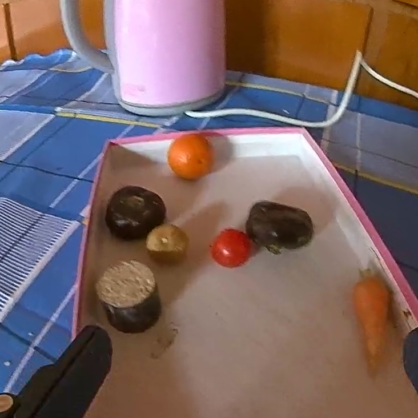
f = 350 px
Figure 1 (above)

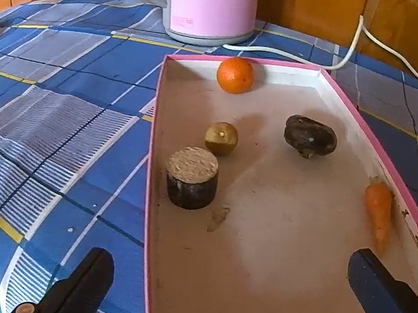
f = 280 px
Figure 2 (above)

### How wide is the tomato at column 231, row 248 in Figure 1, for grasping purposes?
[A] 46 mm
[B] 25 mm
B

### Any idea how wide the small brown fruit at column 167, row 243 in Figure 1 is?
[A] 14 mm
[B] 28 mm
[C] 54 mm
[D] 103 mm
B

